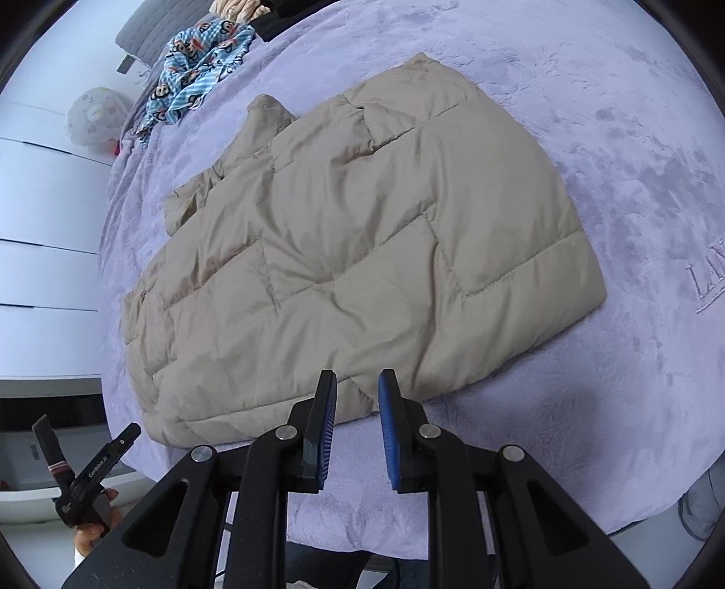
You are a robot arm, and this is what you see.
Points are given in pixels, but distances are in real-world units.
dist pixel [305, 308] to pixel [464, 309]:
10.7 cm
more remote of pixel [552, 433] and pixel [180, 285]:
Pixel [180, 285]
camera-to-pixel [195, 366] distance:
23.3 cm
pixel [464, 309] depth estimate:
14.8 cm
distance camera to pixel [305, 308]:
19.6 cm
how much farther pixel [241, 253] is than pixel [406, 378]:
6.4 cm
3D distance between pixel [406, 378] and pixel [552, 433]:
11.9 cm
